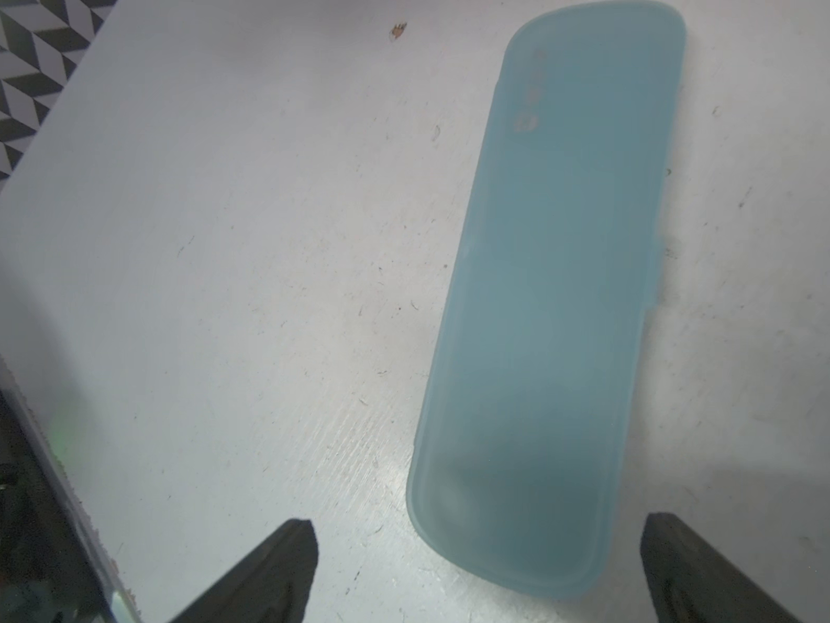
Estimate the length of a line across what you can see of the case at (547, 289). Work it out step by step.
Actual size ≈ 8.0 cm
Opposite edges: (453, 271), (651, 309)
Apparent size = √((651 − 453)² + (309 − 271)²) = 202 px
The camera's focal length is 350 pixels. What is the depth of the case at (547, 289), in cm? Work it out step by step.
Distance from the camera = focal length × actual size / apparent size = 350 × 8.0 / 202 = 13.9 cm
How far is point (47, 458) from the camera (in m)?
0.22
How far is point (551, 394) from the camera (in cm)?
13.5
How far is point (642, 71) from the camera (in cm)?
15.2
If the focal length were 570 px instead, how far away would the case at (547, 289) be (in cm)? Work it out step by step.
Distance from the camera = focal length × actual size / apparent size = 570 × 8.0 / 202 = 22.6 cm
